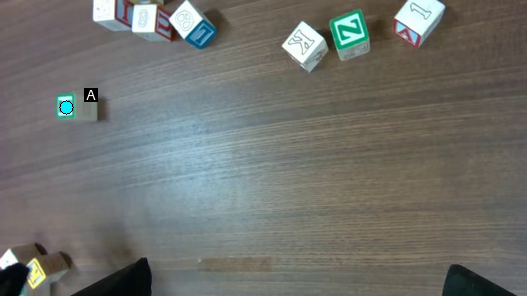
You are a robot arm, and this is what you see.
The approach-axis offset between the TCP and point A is 0.277m.
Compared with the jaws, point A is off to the left.
